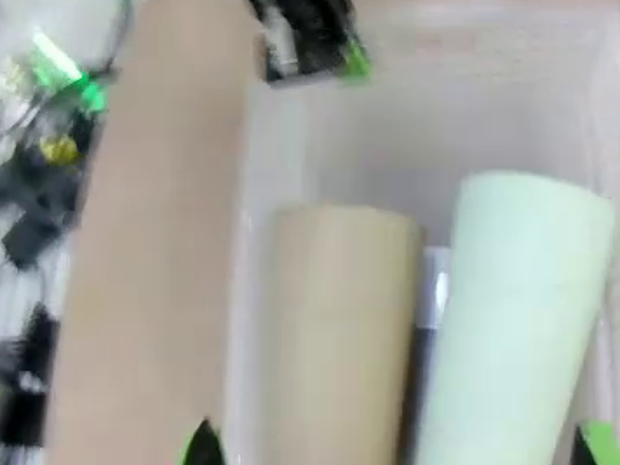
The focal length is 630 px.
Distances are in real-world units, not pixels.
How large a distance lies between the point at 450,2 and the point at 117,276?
33.0 centimetres

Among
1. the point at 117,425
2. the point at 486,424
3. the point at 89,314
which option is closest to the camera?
the point at 486,424

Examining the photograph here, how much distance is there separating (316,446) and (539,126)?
0.257 metres

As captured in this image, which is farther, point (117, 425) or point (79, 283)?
point (79, 283)

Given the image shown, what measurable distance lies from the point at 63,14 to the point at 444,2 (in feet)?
1.584

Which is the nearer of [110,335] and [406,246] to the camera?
[406,246]

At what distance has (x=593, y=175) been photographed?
0.375 metres

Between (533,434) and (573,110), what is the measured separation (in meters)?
0.236

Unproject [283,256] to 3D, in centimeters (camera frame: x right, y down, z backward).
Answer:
(-1.3, 1.2, -30.6)

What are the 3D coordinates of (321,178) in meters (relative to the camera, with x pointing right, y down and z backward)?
(0.007, -0.037, -0.439)

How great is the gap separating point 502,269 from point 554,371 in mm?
52

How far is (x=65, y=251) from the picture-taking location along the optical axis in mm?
681

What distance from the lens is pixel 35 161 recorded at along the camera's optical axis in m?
0.720

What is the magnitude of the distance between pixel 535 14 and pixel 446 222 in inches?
5.59

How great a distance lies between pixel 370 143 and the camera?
17.21 inches

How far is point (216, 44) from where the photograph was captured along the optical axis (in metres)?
0.527

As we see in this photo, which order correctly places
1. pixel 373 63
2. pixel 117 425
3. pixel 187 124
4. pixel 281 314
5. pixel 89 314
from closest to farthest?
pixel 281 314 < pixel 373 63 < pixel 117 425 < pixel 89 314 < pixel 187 124

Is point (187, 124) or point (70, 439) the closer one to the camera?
point (70, 439)

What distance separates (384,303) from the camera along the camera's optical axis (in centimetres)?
28.9

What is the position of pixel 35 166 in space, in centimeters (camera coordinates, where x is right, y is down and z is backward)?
(-33.4, -8.0, -71.9)

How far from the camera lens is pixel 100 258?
0.475 m

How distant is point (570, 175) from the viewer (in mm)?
379

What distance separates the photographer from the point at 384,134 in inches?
17.17
